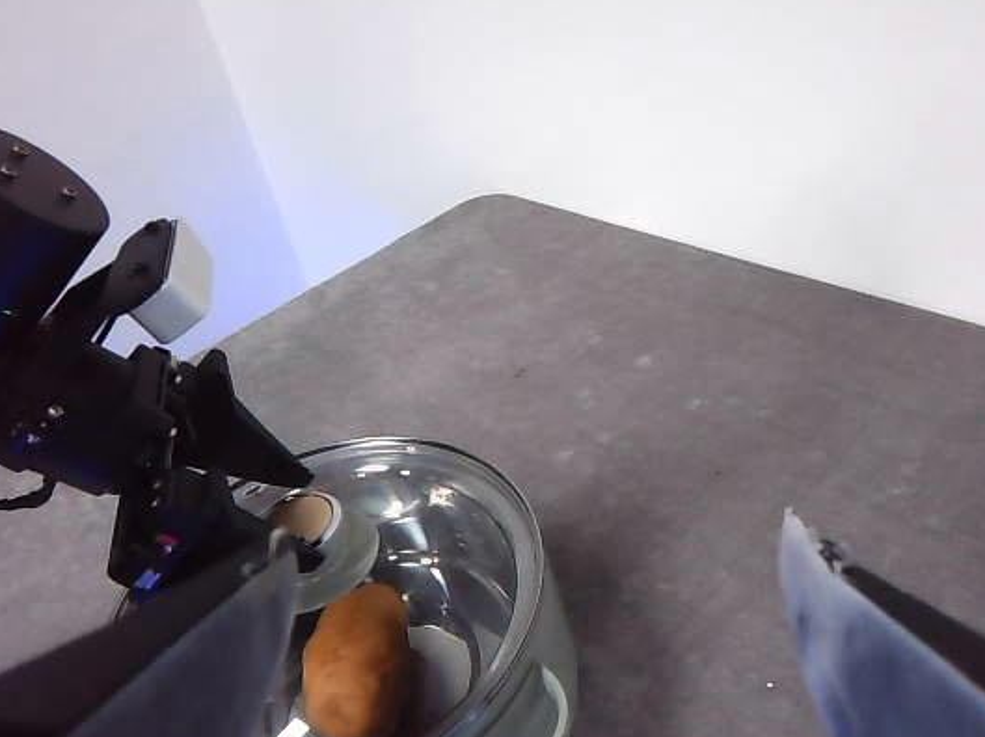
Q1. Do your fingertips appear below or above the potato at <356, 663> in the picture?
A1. above

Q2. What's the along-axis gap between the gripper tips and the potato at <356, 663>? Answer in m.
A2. ~0.256 meters

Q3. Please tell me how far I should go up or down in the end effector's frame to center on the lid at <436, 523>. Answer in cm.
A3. down by 20.5 centimeters

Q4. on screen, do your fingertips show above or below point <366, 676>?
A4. above

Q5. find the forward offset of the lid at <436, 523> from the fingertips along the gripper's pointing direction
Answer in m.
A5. ~0.362 meters

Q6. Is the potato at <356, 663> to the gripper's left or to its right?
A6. left

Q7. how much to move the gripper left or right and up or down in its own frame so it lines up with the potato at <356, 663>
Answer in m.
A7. left by 0.101 meters, down by 0.230 meters

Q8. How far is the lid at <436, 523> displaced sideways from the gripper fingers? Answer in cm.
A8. left by 6.9 centimeters

